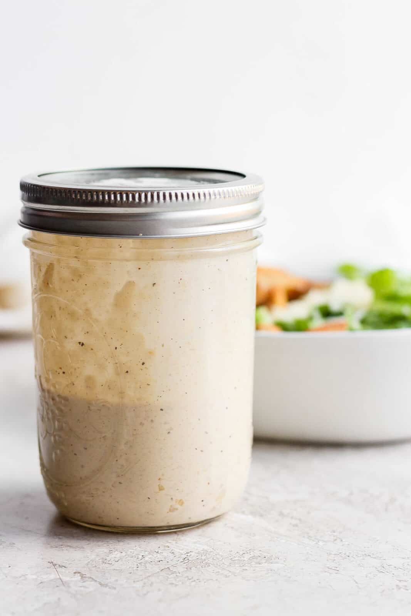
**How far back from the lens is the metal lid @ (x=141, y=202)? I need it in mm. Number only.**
410

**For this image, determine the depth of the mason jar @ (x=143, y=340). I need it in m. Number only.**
0.425

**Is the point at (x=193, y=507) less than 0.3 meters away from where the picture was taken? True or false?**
False

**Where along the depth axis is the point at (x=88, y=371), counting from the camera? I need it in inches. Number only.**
16.9

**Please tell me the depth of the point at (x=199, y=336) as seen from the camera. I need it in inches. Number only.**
17.0

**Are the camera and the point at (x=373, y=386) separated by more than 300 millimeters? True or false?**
True

